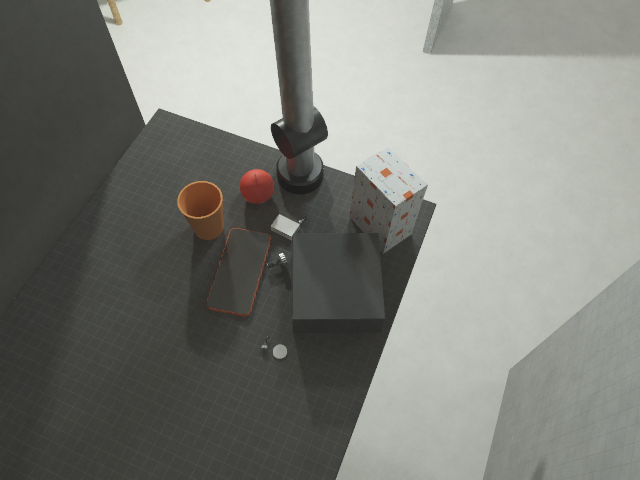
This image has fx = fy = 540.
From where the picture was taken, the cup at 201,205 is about 37 inches away.
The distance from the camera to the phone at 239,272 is 36 inches.
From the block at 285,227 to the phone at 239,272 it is 5 inches.
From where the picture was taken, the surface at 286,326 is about 35 inches away.
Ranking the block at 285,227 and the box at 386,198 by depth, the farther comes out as the block.
